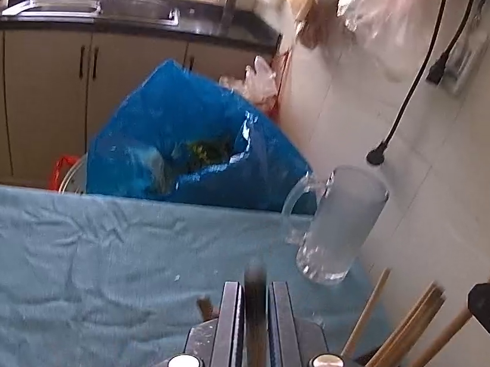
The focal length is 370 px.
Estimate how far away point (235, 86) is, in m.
1.194
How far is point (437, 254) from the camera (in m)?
0.535
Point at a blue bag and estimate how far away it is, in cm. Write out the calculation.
Location: (178, 123)
Edge pixels: (107, 124), (291, 143)
Apparent size = √((291 − 107)² + (143 − 124)²) = 185 px
Real size ≈ 38.4 cm
Distance = focal length × real size / apparent size = 370 × 38.4 / 185 = 76.8 cm
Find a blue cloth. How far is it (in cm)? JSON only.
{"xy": [3, 295], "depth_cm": 33.5}
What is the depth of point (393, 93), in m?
0.667
